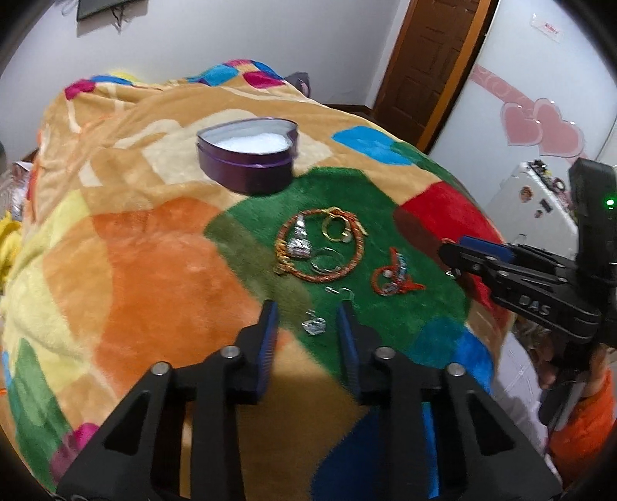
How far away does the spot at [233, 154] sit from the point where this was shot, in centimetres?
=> around 16.5 cm
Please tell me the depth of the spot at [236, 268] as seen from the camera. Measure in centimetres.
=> around 12.9 cm
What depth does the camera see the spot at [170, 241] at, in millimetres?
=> around 116 mm
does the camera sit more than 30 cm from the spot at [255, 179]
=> no
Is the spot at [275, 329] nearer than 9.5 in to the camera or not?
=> yes
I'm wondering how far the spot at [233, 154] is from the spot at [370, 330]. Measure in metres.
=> around 0.153 m
